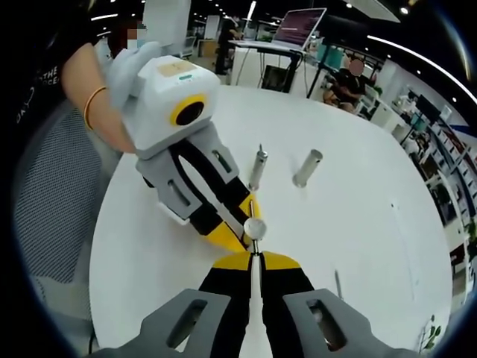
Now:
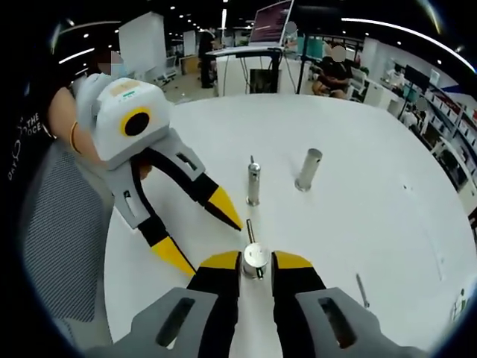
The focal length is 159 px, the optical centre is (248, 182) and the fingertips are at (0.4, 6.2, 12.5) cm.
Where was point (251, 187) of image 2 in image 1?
[254, 173]
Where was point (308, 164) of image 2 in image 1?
[308, 163]
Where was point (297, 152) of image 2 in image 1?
[300, 152]
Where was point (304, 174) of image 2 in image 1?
[303, 171]
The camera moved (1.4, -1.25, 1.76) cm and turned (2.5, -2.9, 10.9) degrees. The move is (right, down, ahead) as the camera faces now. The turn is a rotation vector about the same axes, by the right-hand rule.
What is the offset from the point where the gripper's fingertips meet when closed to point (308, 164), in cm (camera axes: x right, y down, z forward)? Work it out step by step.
In image 1: (308, 163)
Lens distortion: small
With the camera's turn undone = (308, 163) rotated by (-2.5, 2.9, -10.9) degrees = (313, 158)
Disparity in y = 158 − 164 = -6 px, too small to triangulate
Depth by eye ≈ 19.0 cm
Right of the camera ≈ 7.7 cm
Down from the camera ≈ -2.2 cm
Offset = (right, down, depth) − fingertips = (7.7, -2.2, 19.0) − (0.4, 6.2, 12.5) = (7.3, -8.4, 6.5) cm
Between the fingers? no
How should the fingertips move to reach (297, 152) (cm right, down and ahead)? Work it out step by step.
In image 1: (300, 152)
Lens distortion: small
With the camera's turn undone = (300, 152) rotated by (-2.5, 2.9, -10.9) degrees = (302, 149)
Disparity in x = 302 − 297 = 5 px, too small to triangulate
Depth by eye ≈ 28.1 cm
Right of the camera ≈ 9.2 cm
Down from the camera ≈ -5.6 cm
Offset = (right, down, depth) − fingertips = (9.2, -5.6, 28.1) − (0.4, 6.2, 12.5) = (8.8, -11.8, 15.6) cm
Between the fingers? no
